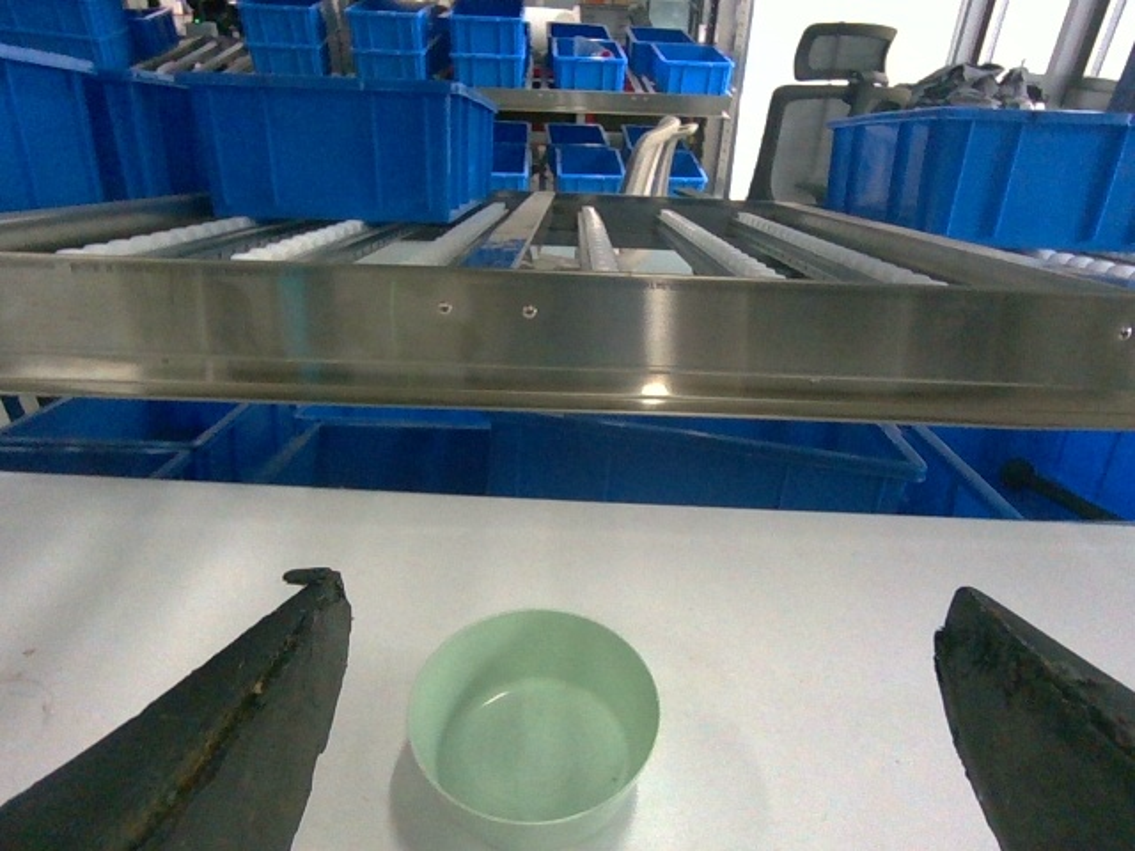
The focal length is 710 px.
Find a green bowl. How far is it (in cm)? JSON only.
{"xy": [532, 736], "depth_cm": 36.8}
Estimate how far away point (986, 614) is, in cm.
9.0
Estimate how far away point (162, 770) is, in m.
0.064
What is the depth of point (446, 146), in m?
0.904
